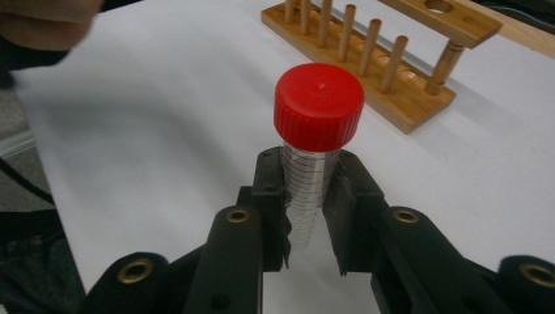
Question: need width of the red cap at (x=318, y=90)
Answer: 1.6 centimeters

